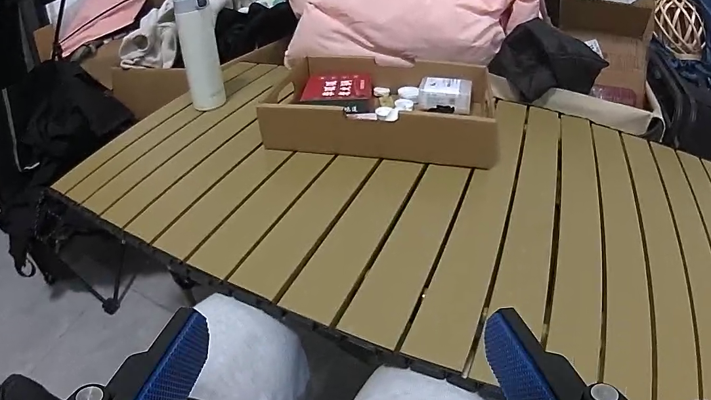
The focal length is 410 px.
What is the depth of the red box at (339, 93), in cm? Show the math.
Physical span ≈ 11.0 cm
Endpoints: (302, 93), (372, 93)
Apparent span = 372 − 302 = 70 px
Distance = focal length × physical span / apparent span = 410 × 11.0 / 70 = 64.4 cm
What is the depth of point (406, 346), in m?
0.308
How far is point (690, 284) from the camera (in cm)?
32.0
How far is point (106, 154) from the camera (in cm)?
58.7
